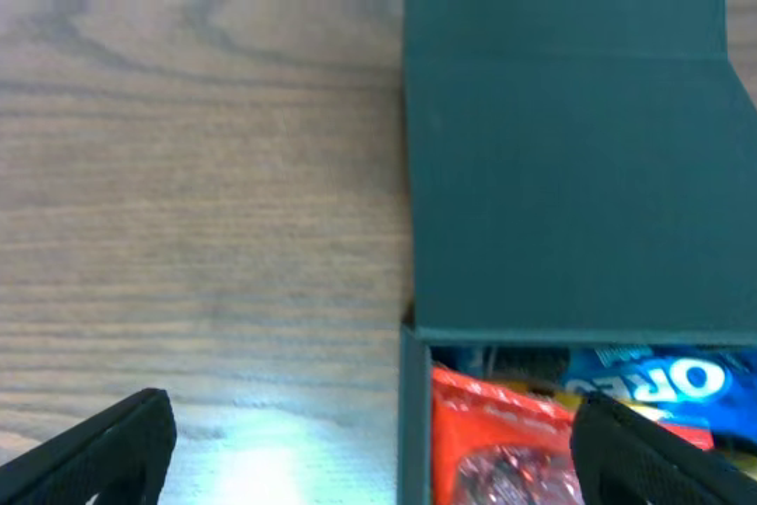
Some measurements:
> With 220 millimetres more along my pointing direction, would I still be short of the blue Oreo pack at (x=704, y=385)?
no
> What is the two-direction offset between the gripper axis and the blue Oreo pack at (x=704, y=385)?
right by 169 millimetres, down by 88 millimetres
